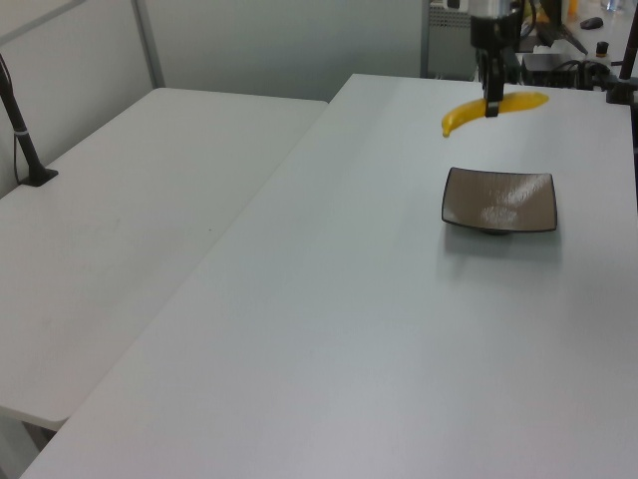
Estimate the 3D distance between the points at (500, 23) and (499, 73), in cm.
7.9
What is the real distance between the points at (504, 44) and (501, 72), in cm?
4.9
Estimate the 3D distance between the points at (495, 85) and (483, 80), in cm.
3.7
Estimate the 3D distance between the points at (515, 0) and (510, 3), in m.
0.011
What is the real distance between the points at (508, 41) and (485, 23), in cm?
5.2
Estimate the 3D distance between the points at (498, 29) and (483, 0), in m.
0.055
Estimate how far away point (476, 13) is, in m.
1.002
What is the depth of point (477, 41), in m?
1.032
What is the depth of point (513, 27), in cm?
101.4
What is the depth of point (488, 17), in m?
1.003
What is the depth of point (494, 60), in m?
1.033
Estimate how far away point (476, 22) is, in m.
1.018
